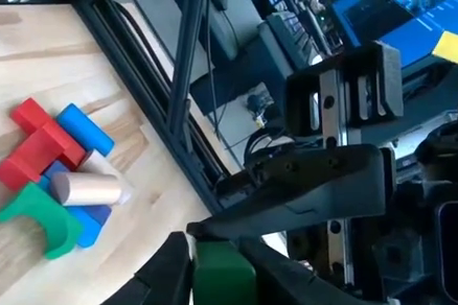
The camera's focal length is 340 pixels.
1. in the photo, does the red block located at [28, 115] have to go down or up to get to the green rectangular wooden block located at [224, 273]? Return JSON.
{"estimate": "down"}
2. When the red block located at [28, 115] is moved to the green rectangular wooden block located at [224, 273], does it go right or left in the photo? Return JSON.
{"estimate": "right"}
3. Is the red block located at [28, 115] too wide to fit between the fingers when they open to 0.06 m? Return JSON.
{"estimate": false}
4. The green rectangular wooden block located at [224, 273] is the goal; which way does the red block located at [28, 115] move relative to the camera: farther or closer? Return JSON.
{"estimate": "closer"}
